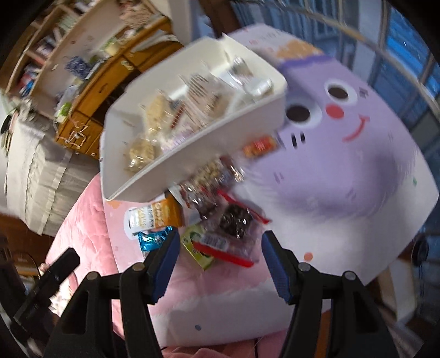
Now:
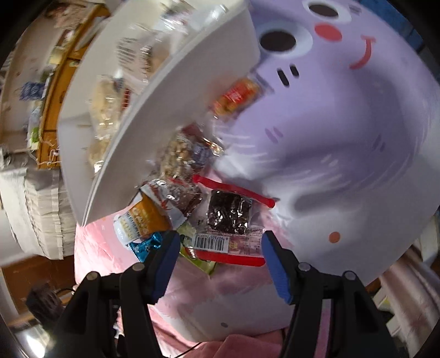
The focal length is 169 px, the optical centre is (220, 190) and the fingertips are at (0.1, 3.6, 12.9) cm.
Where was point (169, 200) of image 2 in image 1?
[193, 202]
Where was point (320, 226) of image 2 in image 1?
[299, 246]
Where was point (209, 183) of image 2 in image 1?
[227, 198]
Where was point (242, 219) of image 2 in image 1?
[244, 228]
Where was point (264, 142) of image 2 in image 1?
[271, 181]
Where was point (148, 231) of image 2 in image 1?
[163, 224]
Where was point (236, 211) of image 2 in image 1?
[241, 220]
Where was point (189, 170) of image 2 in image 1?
[217, 186]
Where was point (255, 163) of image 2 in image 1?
[261, 193]
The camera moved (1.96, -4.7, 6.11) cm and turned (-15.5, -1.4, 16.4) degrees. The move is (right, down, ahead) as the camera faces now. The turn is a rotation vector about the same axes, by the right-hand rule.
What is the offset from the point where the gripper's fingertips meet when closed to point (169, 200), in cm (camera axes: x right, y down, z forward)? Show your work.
Same point in image 1: (193, 202)
Lens distortion: small
Without the rotation = (193, 202) rotated by (15.5, 1.4, -16.4) degrees = (195, 163)
Shift in y = 163 - 200 = -37 px
Pixels from centre = 163 - 190 = -27 px
Depth = (focal length · move down - pixels from centre · move ahead) / shift = (169 · (-4.7) - (-27) · 6.11) / (-37) = (-794.3 - (-164.97)) / (-37) = -629.33 / (-37) = 17.0 cm
Right of the camera ≈ -5.3 cm
Down from the camera ≈ 1.0 cm
From the fingertips = (right, down, depth) - fingertips = (-5.3, 1.0, 17.0) - (0.1, 3.6, 12.9) = (-5.4, -2.6, 4.1) cm
Would the fingertips close on that exact spot? no
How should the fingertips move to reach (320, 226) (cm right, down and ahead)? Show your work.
Same point in image 1: (299, 246)
Lens distortion: large, but it mostly cancels out here
Without the rotation = (299, 246) rotated by (15.5, 1.4, -16.4) degrees = (307, 175)
Shift in y = 175 - 226 = -51 px
Pixels from centre = 175 - 190 = -15 px
Depth = (focal length · move down - pixels from centre · move ahead) / shift = (169 · (-4.7) - (-15) · 6.11) / (-51) = (-794.3 - (-91.65)) / (-51) = -702.65 / (-51) = 13.8 cm
Right of the camera ≈ 9.5 cm
Down from the camera ≈ 3.5 cm
From the fingertips = (right, down, depth) - fingertips = (9.5, 3.5, 13.8) - (0.1, 3.6, 12.9) = (9.4, -0.1, 0.9) cm
Would the fingertips close on that exact spot? no
